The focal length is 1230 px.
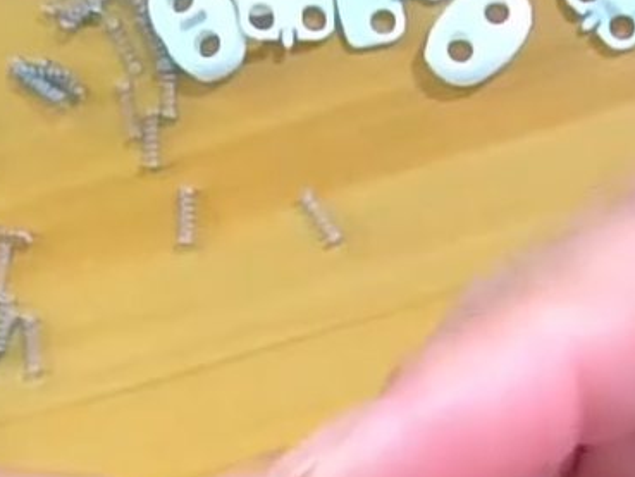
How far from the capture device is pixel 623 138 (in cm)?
23.9

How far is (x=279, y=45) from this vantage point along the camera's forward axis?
0.244 meters

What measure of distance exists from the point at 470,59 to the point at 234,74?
0.046m

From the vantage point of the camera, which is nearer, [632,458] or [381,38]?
[632,458]

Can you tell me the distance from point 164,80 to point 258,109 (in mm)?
19

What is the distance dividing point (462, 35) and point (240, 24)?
0.043m

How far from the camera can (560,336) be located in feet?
0.300

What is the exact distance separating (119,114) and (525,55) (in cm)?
8.1

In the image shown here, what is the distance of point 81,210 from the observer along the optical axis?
0.814 ft

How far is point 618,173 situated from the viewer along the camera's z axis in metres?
0.238

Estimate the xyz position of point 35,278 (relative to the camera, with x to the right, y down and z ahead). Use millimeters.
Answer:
(-55, 8, 248)

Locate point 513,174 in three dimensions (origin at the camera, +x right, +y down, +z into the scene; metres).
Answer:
(0.039, -0.013, 0.241)

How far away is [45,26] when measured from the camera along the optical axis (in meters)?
0.252

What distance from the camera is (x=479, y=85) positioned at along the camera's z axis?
0.786ft

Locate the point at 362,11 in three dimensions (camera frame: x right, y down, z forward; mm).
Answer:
(9, -44, 244)

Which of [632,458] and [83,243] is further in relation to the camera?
[83,243]

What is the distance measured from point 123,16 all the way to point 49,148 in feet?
0.098

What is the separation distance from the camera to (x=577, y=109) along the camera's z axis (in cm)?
24.0

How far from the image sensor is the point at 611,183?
23.7 cm

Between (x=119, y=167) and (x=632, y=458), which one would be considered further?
(x=119, y=167)
